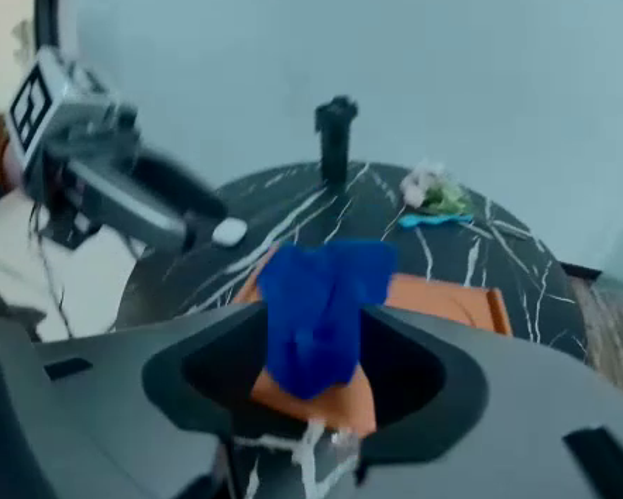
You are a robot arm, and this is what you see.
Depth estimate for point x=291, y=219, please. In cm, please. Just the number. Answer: 41.1
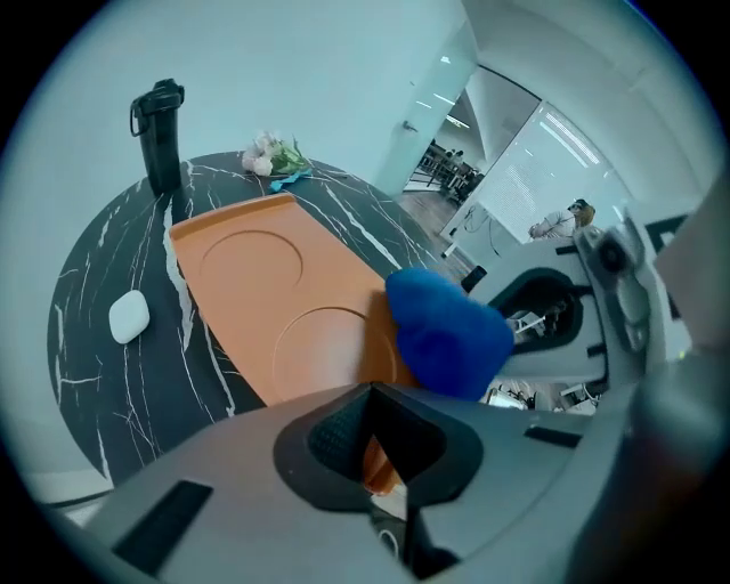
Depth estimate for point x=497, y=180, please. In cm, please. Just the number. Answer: 160.5
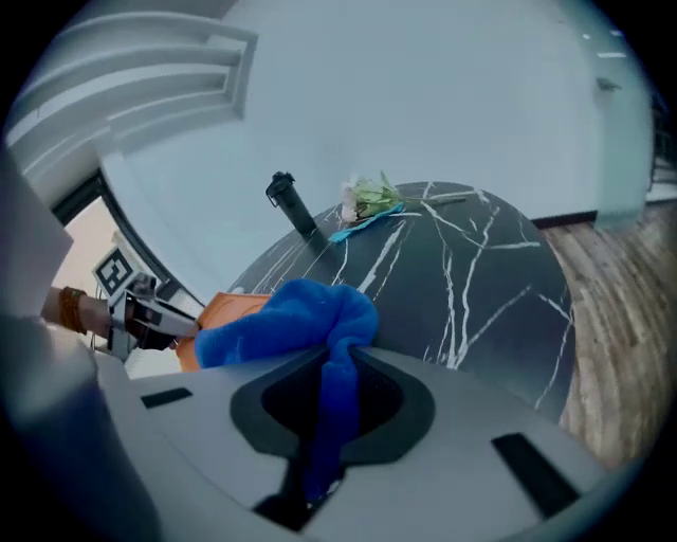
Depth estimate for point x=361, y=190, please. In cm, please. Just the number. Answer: 34.3
